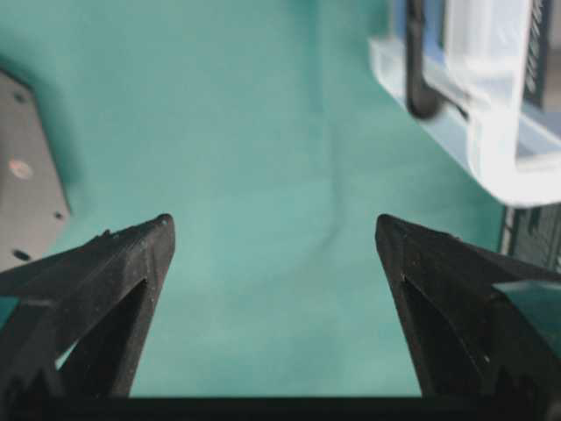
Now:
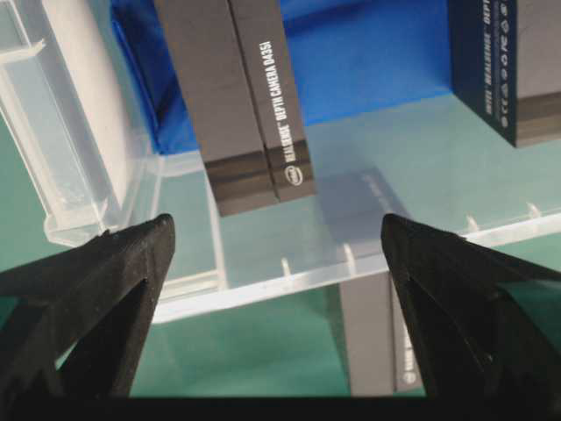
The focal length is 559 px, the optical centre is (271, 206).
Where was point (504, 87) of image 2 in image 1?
out of view
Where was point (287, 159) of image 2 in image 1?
out of view
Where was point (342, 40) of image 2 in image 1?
out of view
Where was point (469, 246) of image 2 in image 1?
on the gripper
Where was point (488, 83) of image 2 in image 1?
out of view
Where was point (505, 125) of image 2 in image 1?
out of view
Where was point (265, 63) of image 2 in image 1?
out of view
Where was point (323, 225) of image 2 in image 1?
out of view
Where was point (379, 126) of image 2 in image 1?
out of view
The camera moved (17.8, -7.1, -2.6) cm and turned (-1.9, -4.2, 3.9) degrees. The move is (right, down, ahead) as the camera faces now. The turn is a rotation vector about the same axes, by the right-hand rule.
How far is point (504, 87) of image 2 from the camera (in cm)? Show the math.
Same point in image 1: out of view, so can't triangulate
Estimated depth ≈ 28.8 cm
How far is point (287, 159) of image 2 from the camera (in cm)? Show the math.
Same point in image 1: out of view, so can't triangulate
Estimated depth ≈ 28.0 cm
